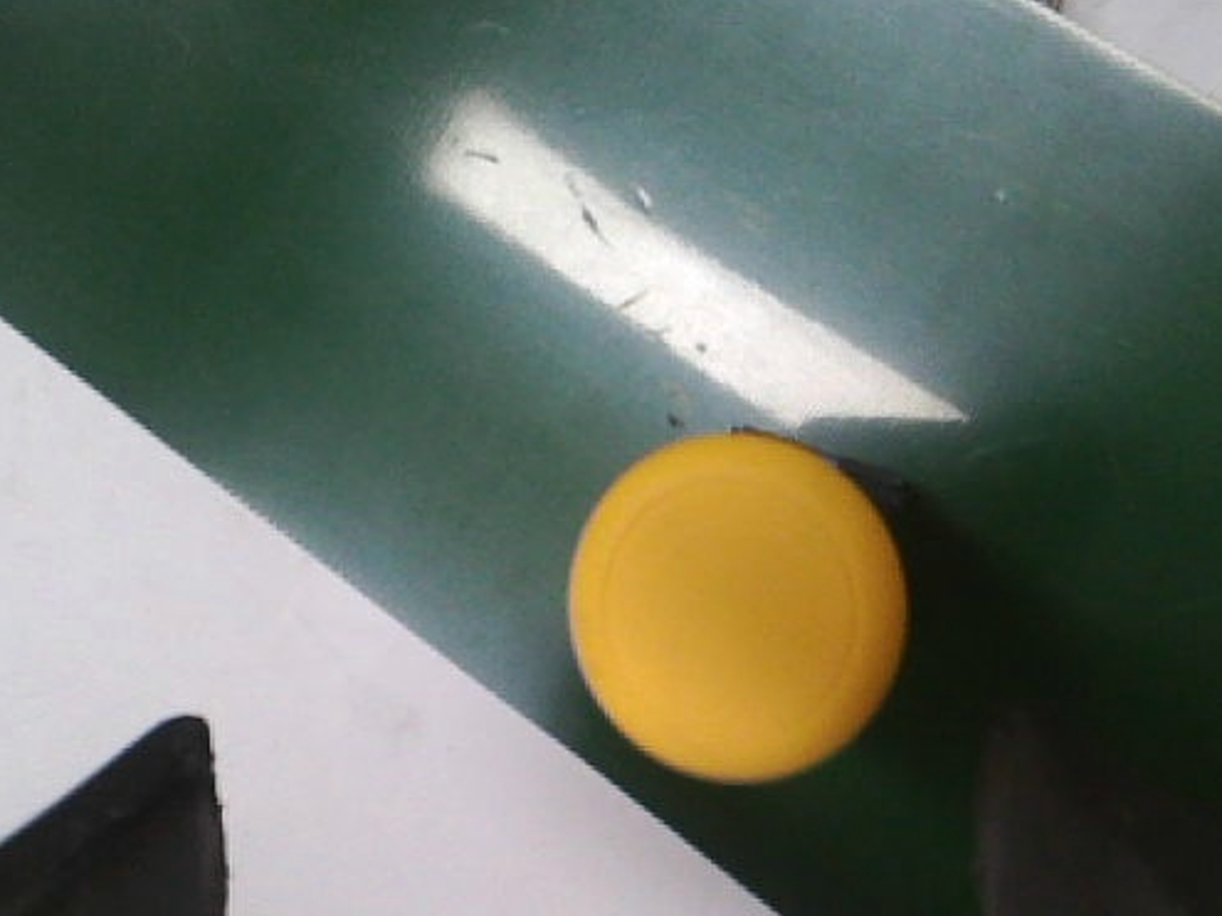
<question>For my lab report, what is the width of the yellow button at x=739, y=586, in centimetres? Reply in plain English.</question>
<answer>The span of the yellow button at x=739, y=586 from edge to edge is 3.6 centimetres.</answer>
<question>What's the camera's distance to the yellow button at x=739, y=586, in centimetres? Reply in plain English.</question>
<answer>In camera coordinates, the yellow button at x=739, y=586 has a depth of 13.1 centimetres.</answer>
